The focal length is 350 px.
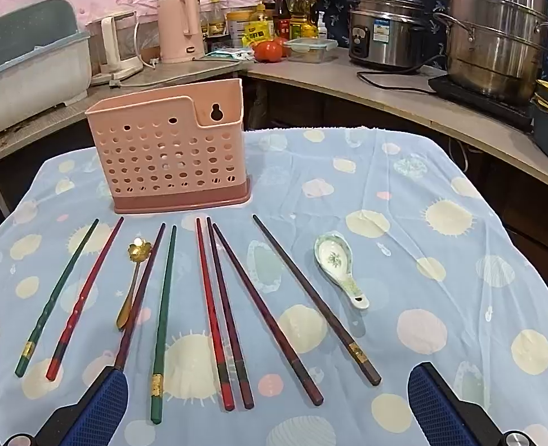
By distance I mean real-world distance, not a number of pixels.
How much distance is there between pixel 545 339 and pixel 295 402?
0.812ft

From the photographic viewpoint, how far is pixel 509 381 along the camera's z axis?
220mm

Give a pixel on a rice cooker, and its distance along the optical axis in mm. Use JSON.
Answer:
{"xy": [388, 35], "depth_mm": 920}

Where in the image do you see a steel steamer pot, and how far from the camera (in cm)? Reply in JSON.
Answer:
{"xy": [500, 41], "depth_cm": 60.5}

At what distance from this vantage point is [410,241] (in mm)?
367

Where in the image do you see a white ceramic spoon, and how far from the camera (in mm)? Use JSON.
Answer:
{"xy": [340, 269], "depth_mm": 338}

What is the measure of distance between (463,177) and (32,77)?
0.922m

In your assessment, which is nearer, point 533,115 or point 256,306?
point 256,306

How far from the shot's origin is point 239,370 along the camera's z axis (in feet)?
0.823

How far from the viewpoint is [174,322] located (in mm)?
294

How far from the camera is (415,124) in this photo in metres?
0.703

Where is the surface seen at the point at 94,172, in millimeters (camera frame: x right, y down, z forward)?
(-302, -94, 536)

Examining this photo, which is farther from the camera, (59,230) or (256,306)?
(59,230)

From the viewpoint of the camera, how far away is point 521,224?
0.670 metres

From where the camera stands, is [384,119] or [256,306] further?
[384,119]

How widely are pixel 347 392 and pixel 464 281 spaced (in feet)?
0.575

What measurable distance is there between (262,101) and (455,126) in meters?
0.686

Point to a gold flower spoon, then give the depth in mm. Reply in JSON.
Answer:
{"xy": [132, 283], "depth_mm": 336}

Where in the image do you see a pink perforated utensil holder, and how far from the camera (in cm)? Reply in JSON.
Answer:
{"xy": [168, 148], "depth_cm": 39.0}

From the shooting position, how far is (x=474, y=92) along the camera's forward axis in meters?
0.723

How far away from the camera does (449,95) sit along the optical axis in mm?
765

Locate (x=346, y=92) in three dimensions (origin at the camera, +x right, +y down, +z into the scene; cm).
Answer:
(16.8, -31.2, 77.6)

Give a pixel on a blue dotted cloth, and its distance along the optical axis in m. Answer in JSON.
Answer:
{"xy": [436, 244], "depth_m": 0.362}
